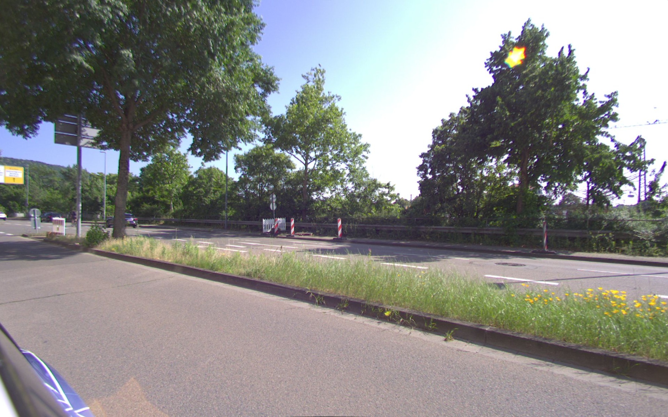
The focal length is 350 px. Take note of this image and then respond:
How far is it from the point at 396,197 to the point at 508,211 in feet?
27.7

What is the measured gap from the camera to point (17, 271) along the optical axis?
29.5 feet

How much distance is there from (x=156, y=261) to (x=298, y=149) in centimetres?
1835

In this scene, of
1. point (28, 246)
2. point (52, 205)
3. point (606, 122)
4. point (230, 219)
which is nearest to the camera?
point (606, 122)

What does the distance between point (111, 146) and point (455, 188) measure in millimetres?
18262

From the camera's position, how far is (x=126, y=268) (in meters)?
9.30

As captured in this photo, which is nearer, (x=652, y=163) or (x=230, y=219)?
(x=652, y=163)

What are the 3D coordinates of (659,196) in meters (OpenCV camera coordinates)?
(16.36, -0.54, 17.16)

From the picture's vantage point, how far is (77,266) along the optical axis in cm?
977

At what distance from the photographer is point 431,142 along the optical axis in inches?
878

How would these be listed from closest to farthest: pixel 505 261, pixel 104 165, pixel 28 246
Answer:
1. pixel 505 261
2. pixel 28 246
3. pixel 104 165

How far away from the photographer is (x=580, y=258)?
12192 mm

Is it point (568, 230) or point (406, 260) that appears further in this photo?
point (568, 230)

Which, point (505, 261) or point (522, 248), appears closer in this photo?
point (505, 261)

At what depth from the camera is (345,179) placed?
29074 millimetres

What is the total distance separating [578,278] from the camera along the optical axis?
8063mm

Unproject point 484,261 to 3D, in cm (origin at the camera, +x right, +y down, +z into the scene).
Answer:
(533, 180, 1191)

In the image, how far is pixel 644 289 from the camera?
690cm

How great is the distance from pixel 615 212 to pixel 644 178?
3802 mm

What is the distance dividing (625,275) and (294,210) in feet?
70.8

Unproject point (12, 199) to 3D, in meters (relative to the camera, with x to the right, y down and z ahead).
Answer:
(-66.35, -1.66, 72.76)

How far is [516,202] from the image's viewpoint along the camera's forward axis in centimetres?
1790

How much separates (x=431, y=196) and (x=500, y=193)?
3817mm
